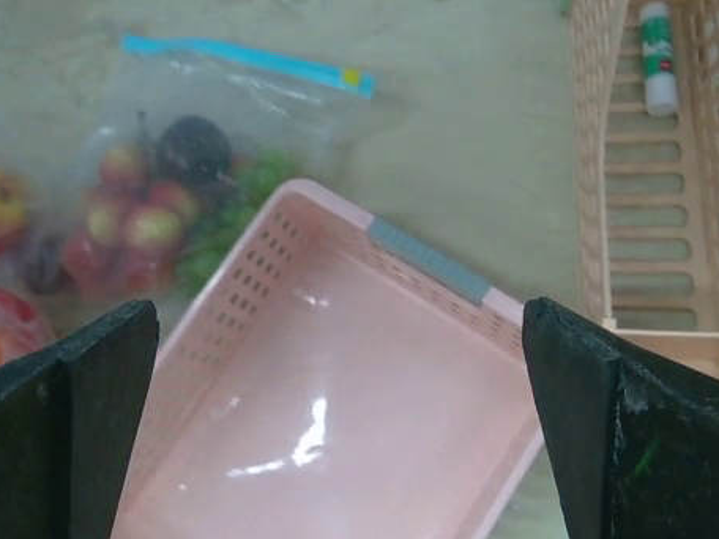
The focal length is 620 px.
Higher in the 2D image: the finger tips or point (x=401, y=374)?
the finger tips
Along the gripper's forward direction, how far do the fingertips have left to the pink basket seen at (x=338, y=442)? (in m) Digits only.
0.078
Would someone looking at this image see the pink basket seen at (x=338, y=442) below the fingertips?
yes
